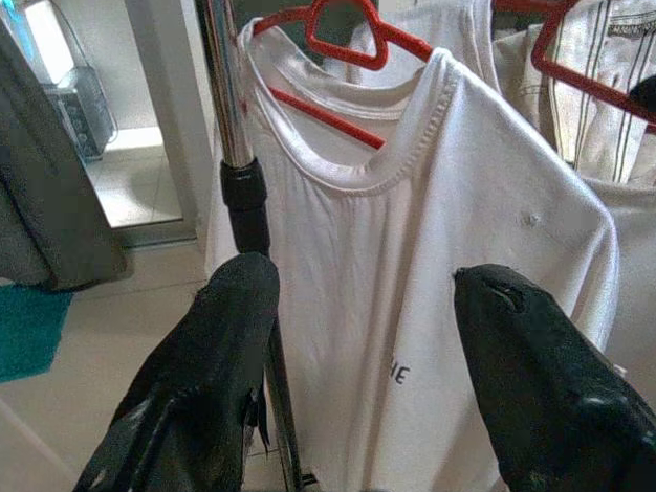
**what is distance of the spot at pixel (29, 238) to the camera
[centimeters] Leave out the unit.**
106.3

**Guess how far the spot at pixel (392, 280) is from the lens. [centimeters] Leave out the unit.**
32.1

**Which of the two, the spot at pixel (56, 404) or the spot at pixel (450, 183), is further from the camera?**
spot at pixel (56, 404)

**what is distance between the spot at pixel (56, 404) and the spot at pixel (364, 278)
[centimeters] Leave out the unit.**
94.5

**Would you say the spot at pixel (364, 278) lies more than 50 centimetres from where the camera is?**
no

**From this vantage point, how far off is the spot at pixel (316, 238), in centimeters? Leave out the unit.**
36.1

